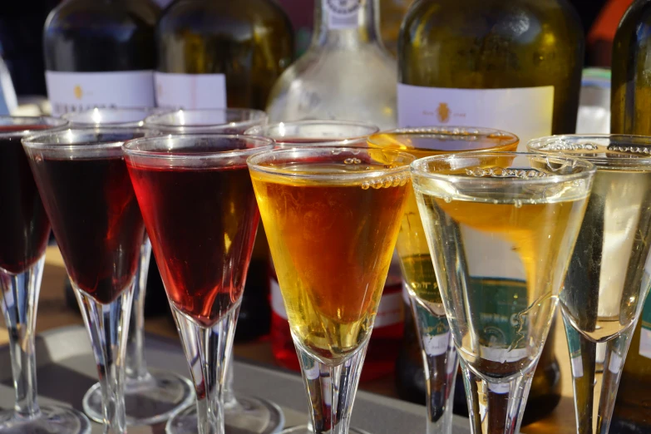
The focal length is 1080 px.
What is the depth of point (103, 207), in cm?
42.1
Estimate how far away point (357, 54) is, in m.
0.526
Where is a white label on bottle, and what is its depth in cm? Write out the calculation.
Pixel: (479, 108)
Opposite edges: (397, 103), (552, 113)
Size in the image = √((552 - 397)² + (113 - 103)²) = 155 px
True size ≈ 6.4 cm
Distance from the camera = focal length × true size / size in the image = 1080 × 6.4 / 155 = 44.6 cm
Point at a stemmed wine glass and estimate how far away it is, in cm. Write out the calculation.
Pixel: (140, 379)
Opposite edges: (112, 110), (147, 424)
Size in the image = √((147 - 112)² + (424 - 110)²) = 316 px
True size ≈ 15.2 cm
Distance from the camera = focal length × true size / size in the image = 1080 × 15.2 / 316 = 51.9 cm
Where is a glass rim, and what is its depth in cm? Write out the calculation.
Pixel: (544, 180)
Opposite edges: (410, 168), (596, 170)
Size in the image = √((596 - 410)² + (170 - 168)²) = 186 px
True size ≈ 5.9 cm
Distance from the camera = focal length × true size / size in the image = 1080 × 5.9 / 186 = 34.3 cm
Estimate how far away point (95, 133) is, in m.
0.450
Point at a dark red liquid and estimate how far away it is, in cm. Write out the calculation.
Pixel: (199, 234)
Opposite edges: (183, 168), (218, 319)
Size in the image = √((218 - 183)² + (319 - 168)²) = 155 px
True size ≈ 5.7 cm
Distance from the camera = focal length × true size / size in the image = 1080 × 5.7 / 155 = 39.7 cm
